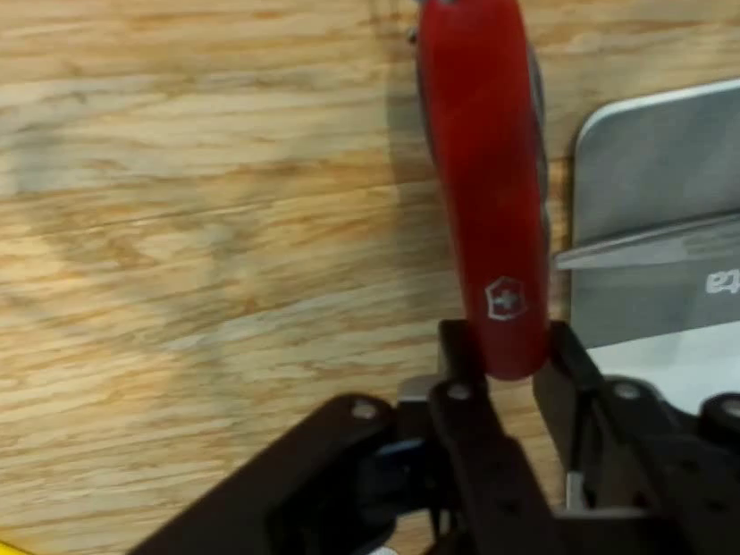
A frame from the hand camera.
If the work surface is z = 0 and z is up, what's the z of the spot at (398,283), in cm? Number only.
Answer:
0.0
